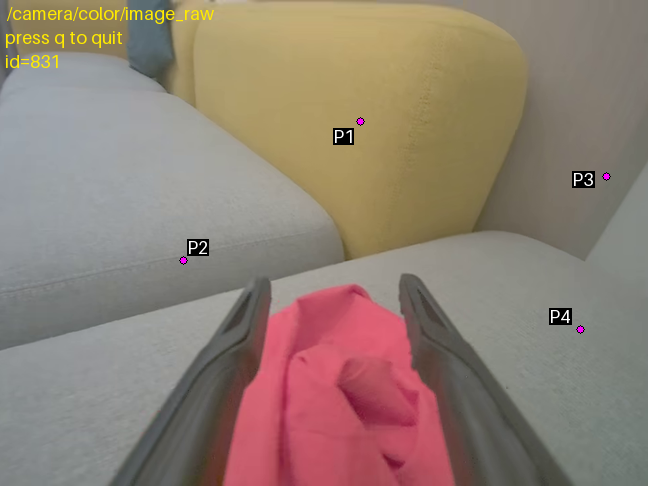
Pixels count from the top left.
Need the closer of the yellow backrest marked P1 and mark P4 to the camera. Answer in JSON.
{"value": "mark P4"}
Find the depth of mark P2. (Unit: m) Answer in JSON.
{"value_m": 0.431}
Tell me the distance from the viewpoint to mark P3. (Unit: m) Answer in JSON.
{"value_m": 0.542}
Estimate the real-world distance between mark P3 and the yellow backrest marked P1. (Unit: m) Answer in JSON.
{"value_m": 0.433}
